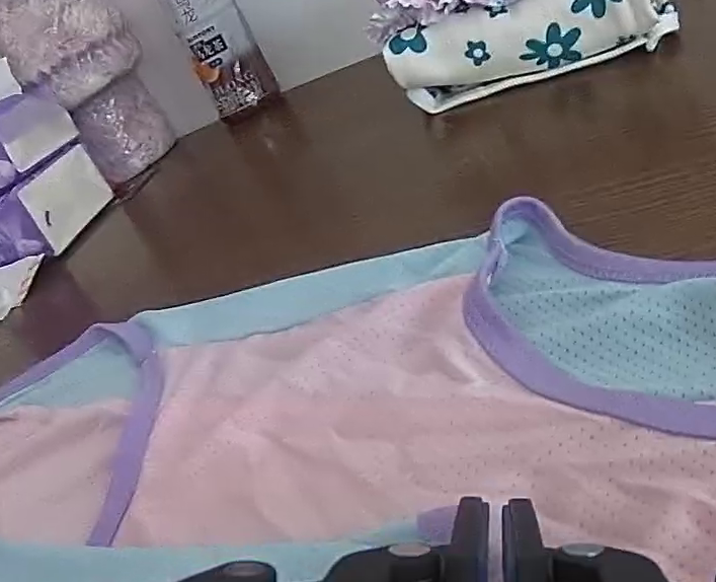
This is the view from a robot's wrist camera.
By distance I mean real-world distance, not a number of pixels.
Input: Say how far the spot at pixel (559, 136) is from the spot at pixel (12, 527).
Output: approx. 30.7 cm
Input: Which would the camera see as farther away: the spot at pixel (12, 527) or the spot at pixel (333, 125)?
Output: the spot at pixel (333, 125)
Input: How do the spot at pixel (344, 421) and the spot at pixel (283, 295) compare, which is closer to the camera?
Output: the spot at pixel (344, 421)
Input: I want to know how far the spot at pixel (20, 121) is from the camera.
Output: approx. 60.5 cm
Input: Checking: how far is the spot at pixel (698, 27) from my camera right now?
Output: approx. 38.9 cm
